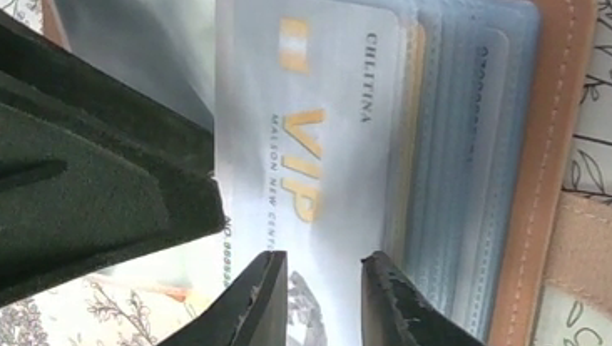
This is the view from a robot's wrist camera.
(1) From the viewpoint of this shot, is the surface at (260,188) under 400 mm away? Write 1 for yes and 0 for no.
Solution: 1
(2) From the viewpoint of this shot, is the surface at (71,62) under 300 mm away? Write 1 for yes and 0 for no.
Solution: 1
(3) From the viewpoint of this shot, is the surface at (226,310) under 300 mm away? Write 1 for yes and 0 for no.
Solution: 1
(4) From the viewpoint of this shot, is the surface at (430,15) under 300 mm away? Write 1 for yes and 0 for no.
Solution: 1
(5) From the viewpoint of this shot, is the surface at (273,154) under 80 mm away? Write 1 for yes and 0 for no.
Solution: 0
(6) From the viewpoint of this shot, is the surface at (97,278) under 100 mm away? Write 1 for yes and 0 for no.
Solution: 0
